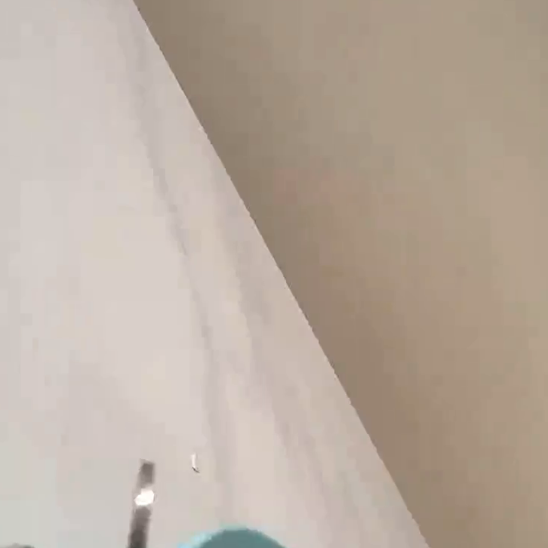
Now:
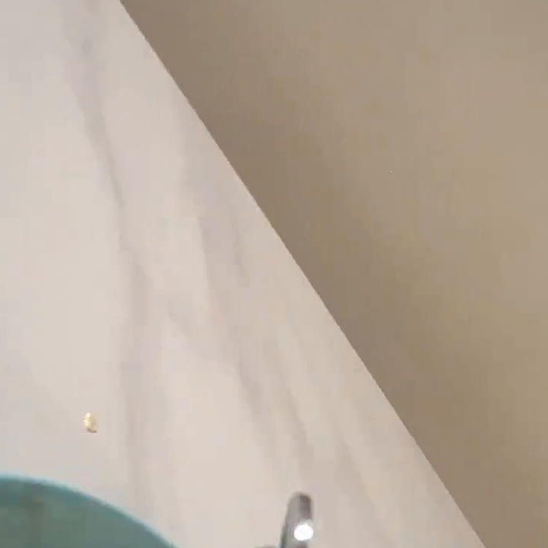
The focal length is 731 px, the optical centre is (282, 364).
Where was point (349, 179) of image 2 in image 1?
[346, 224]
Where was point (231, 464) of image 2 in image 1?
[279, 499]
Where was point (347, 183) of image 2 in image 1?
[343, 227]
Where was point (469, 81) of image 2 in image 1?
[465, 146]
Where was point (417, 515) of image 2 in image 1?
[398, 544]
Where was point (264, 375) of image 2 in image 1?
[289, 414]
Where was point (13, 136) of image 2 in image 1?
[114, 193]
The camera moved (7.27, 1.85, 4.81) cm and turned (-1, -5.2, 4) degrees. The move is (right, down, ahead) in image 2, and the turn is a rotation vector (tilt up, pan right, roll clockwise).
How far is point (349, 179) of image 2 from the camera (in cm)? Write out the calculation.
In image 1: (346, 224)
Lens distortion: small
Without the rotation = (346, 224) rotated by (1, 5.2, -4) degrees = (403, 202)
Shift in x = 403 − 349 = 54 px
Pixels from centre = 403 − 282 = 121 px
Depth = (focal length × move right − pixels from centre × move ahead) / shift = (731 × 7.27 − 121 × 4.81) / 54 = (5314.37 − 582.01) / 54 = 4732.36 / 54 = 87.6 cm
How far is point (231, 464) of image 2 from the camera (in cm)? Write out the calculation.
In image 1: (279, 499)
Lens distortion: small
Without the rotation = (279, 499) rotated by (1, 5.2, -4) degrees = (354, 484)
Shift in x = 354 − 231 = 123 px
Pixels from centre = 354 − 282 = 72 px
Depth = (focal length × move right − pixels from centre × move ahead) / shift = (731 × 7.27 − 72 × 4.81) / 123 = (5314.37 − 346.32) / 123 = 4968.05 / 123 = 40.4 cm
